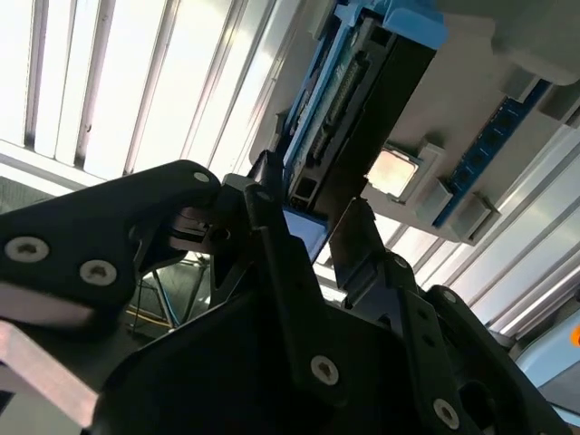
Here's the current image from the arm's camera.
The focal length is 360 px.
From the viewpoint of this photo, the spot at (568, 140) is 27.9 cm away.
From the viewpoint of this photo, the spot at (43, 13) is 24.2 cm away.
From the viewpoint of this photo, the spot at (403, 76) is 11.1 cm away.
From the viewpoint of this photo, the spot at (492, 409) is 8.4 cm away.
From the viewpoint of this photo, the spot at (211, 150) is 29.2 cm away.
